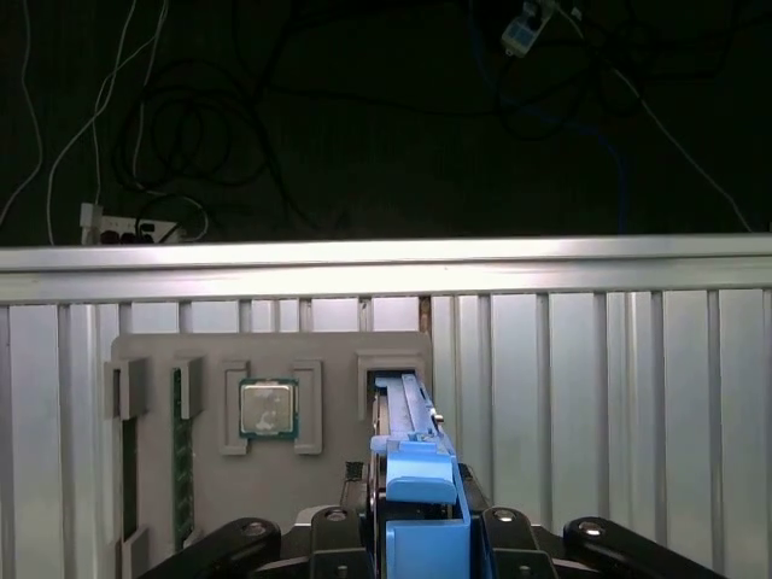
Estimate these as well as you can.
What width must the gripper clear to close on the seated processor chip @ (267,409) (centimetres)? 3.6 cm
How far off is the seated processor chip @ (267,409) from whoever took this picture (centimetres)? 29.7 cm
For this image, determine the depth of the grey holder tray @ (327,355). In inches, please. 12.2 in
